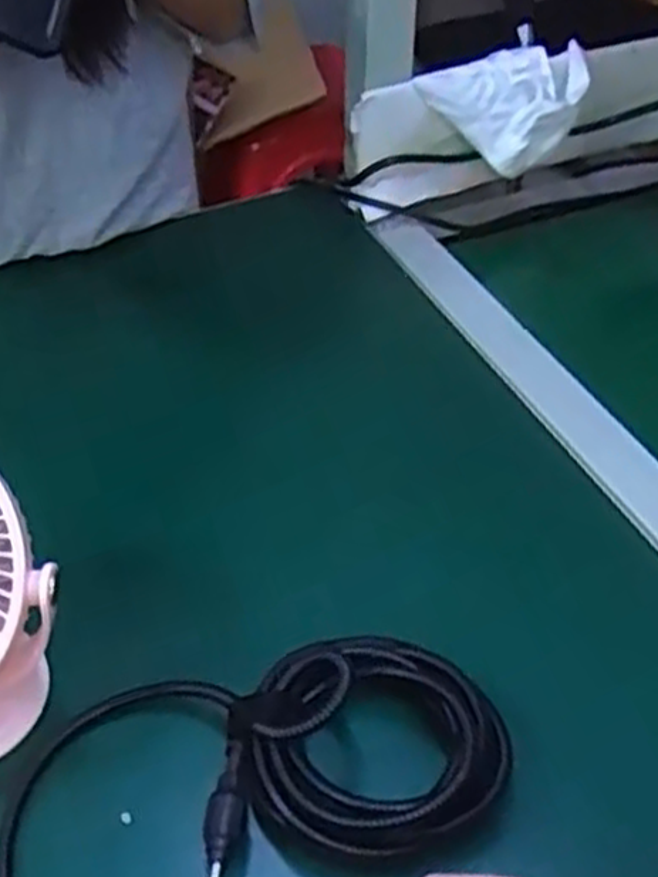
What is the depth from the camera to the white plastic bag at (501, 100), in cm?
82.1
